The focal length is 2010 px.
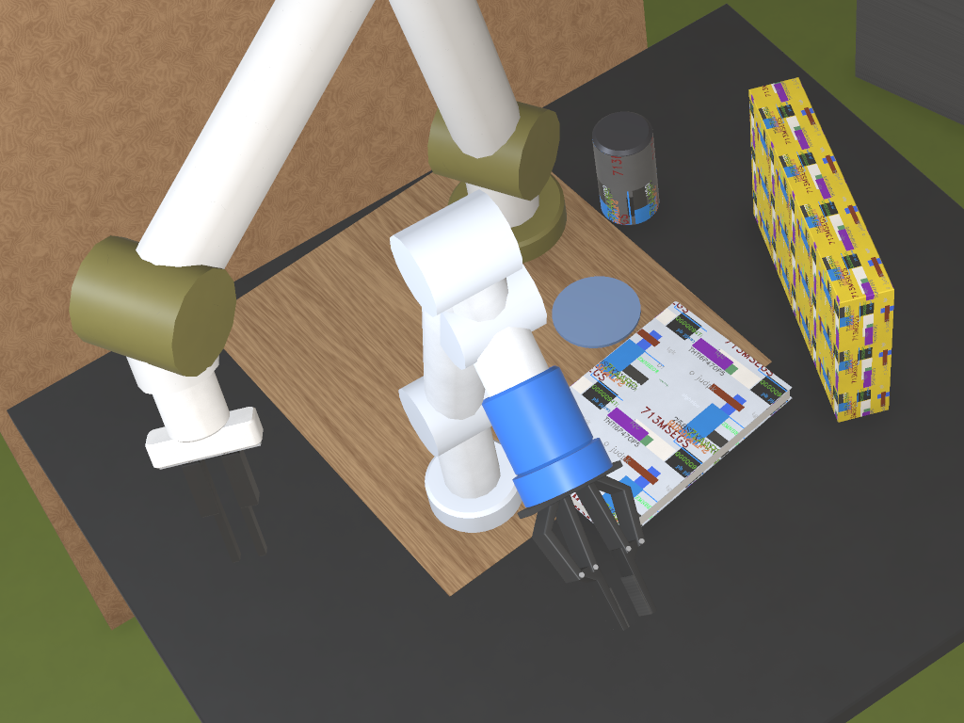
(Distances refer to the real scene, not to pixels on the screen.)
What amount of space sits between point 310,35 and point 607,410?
0.544 m

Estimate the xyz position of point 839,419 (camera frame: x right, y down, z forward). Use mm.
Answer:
(364, 59, 2047)

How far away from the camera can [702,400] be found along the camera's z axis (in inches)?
81.38

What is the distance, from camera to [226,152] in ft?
5.747

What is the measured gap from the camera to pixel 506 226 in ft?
5.271

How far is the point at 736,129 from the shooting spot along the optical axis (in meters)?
2.316

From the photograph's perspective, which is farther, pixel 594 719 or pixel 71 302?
pixel 594 719

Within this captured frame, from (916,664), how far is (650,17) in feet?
6.235

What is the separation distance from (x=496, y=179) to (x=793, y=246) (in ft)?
1.055

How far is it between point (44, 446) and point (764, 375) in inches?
30.51

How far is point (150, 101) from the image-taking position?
2.316 meters

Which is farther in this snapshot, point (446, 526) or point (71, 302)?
point (446, 526)

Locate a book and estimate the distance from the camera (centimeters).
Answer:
[673,406], 206.8 centimeters

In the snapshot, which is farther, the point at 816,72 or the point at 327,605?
the point at 816,72

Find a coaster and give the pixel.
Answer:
[596,312]

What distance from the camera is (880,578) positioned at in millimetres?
1937

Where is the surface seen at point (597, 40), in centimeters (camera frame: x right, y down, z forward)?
(15.4, -43.0, 268.2)

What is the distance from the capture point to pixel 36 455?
7.102ft

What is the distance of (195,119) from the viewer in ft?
7.786
